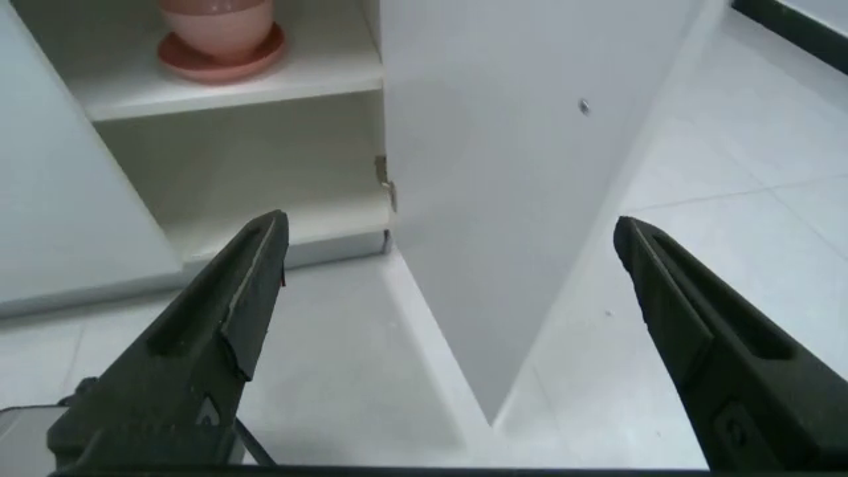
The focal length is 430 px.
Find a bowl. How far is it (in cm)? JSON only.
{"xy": [221, 27], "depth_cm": 53.0}
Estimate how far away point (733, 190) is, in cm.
107.6
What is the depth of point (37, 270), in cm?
66.7
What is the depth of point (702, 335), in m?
0.083
